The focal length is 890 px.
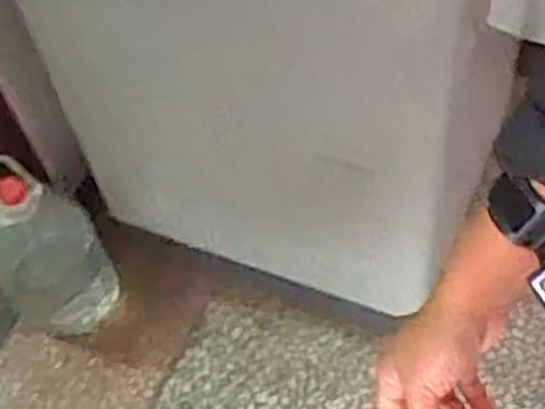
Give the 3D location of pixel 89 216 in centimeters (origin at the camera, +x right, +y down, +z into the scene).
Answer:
(-27.3, 2.0, 139.2)

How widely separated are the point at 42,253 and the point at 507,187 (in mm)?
995

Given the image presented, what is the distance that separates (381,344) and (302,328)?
13.2cm

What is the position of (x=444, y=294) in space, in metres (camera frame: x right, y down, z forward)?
(0.114, 0.060, 0.582)

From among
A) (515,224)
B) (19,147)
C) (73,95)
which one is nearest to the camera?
(515,224)

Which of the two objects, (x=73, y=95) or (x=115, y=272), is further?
(x=115, y=272)

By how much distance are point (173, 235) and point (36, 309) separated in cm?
24.7

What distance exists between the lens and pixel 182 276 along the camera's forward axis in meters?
1.449

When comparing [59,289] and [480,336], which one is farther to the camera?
[59,289]

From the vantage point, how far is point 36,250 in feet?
4.599

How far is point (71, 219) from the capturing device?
134.4 cm

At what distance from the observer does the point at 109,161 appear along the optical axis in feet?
4.257

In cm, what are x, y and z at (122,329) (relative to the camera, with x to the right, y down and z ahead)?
(-23.3, 19.8, 143.8)

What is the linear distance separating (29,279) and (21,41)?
423mm

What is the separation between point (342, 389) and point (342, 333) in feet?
0.330

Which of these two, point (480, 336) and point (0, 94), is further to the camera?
point (0, 94)

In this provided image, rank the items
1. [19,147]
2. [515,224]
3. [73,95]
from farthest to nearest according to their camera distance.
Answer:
1. [19,147]
2. [73,95]
3. [515,224]

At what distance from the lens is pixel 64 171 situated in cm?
137.1

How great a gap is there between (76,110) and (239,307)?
0.421 meters

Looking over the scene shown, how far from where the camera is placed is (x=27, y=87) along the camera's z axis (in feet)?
4.013

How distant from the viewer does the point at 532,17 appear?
4.429ft

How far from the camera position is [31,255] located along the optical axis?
140.6 centimetres

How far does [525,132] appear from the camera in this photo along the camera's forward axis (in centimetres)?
52.5
